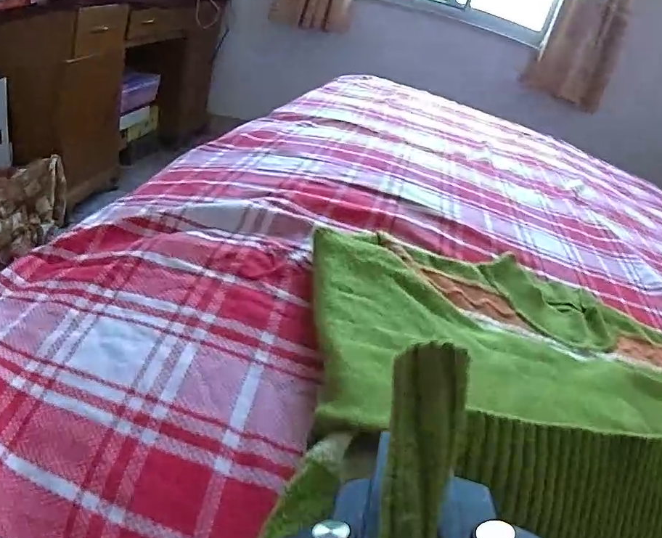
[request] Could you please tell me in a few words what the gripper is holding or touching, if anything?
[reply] Green knitted fabric
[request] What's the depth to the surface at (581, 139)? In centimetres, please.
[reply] About 193.9 cm
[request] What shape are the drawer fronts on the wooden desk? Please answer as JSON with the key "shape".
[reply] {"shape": "rectangular"}
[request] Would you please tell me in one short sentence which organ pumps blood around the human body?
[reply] The heart pumps blood around the human body.
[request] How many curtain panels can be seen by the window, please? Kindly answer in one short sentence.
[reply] There are two curtain panels in view.
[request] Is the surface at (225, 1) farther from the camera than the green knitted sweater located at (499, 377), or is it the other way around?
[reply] The surface at (225, 1)
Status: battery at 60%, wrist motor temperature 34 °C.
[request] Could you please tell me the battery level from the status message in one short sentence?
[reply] The battery is at 60%.
